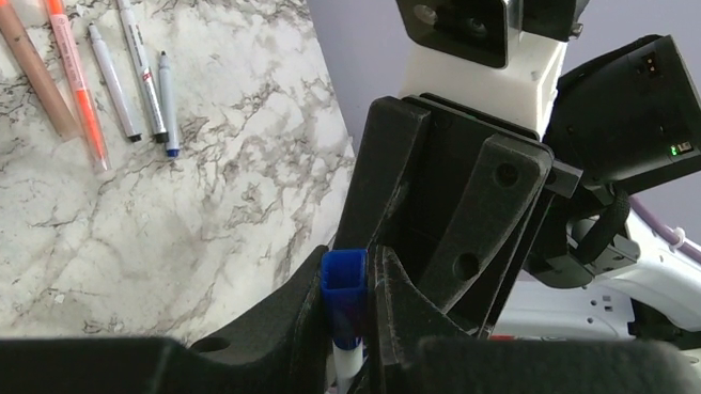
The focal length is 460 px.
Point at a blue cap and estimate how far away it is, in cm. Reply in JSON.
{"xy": [342, 267], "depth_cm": 12.4}
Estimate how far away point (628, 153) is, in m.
0.209
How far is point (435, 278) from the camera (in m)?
0.158
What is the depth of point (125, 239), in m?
0.323
